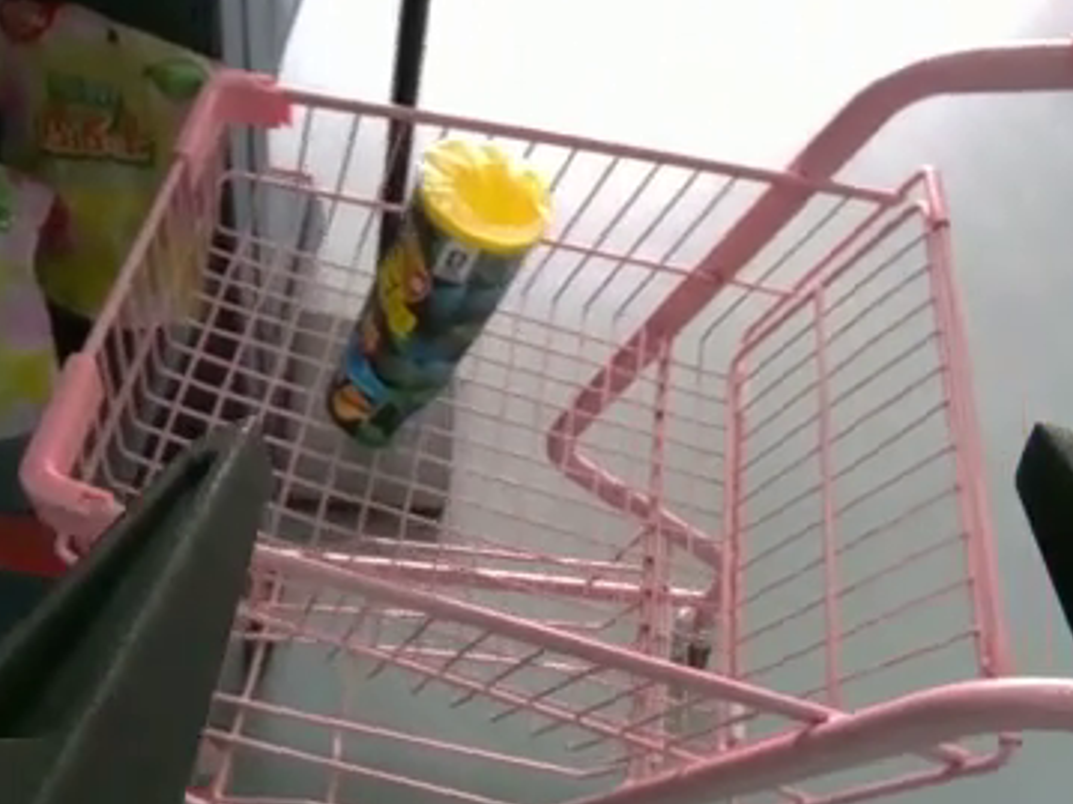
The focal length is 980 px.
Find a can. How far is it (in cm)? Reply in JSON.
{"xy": [479, 201], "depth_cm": 46.6}
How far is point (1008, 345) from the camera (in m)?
1.868
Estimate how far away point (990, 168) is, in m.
2.108
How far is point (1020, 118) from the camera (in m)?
2.226
